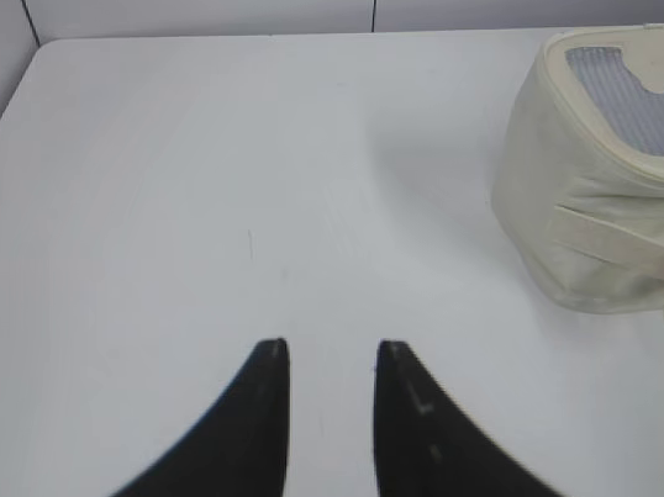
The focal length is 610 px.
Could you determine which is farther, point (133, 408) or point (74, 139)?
point (74, 139)

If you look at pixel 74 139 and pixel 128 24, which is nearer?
pixel 74 139

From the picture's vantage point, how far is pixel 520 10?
73.9 cm

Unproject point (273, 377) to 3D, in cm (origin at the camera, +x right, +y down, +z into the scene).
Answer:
(-1.0, 2.1, 10.0)

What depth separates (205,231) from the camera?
0.493m

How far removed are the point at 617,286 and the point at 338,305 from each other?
19.2 centimetres

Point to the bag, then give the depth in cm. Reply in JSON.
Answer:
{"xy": [614, 178], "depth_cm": 36.2}

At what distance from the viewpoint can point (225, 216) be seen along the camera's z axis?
1.654 feet

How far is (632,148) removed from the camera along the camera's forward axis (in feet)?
1.180

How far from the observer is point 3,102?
2.041 feet

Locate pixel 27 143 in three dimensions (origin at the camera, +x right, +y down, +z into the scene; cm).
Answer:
(-28.6, -9.9, 56.4)

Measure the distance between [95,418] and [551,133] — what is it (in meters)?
0.344

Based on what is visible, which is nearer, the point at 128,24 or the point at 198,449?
the point at 198,449

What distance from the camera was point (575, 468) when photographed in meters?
0.371

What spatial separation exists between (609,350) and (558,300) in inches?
1.84

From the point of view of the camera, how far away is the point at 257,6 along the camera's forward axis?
705mm

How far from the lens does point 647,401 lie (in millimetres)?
402

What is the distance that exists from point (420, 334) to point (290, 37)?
0.430 meters
